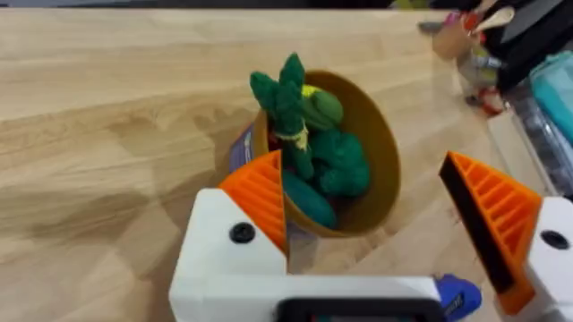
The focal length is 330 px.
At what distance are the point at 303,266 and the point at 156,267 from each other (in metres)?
0.14

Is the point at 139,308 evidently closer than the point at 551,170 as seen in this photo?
Yes

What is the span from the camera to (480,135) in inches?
24.72

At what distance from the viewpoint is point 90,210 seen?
23.5 cm

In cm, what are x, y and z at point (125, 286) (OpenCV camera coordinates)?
(-11.3, 8.8, 23.4)

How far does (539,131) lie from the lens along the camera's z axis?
1.906 ft

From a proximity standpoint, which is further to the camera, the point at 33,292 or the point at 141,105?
the point at 141,105

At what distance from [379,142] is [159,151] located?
0.19 metres

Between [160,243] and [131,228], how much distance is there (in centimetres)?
2.5

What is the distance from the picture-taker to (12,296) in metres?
0.20

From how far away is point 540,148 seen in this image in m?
0.59

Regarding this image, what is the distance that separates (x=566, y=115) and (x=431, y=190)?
0.30m

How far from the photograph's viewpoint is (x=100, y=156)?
9.78 inches

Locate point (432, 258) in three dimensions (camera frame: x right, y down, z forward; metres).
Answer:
(0.201, 0.128, 0.439)

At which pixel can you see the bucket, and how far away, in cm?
[386, 153], 29.1 cm

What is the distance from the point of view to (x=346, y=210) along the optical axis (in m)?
0.29

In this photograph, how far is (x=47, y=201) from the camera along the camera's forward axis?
0.22 m

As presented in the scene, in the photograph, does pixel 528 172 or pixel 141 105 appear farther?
pixel 528 172
